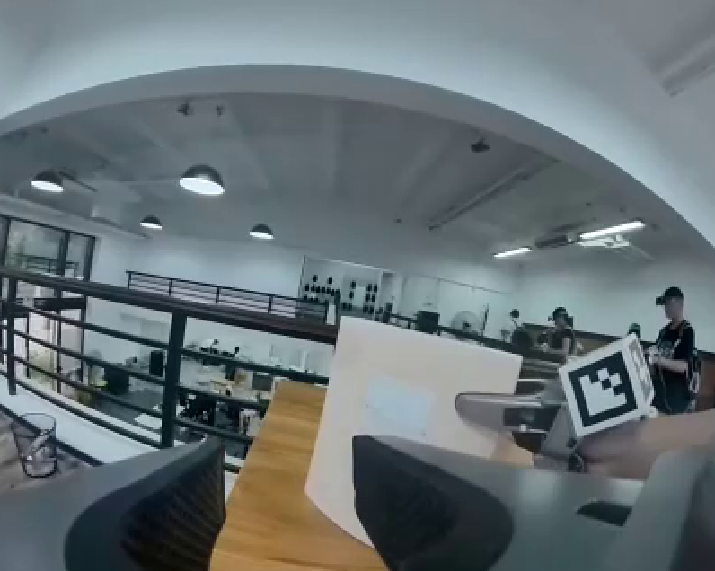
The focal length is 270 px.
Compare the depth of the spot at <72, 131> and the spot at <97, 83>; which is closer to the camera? The spot at <97, 83>
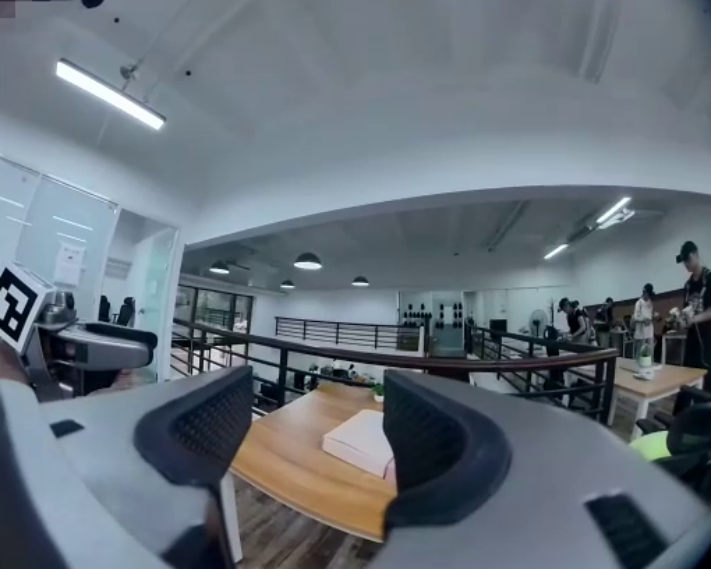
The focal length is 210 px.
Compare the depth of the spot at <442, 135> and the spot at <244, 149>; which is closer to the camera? The spot at <442, 135>
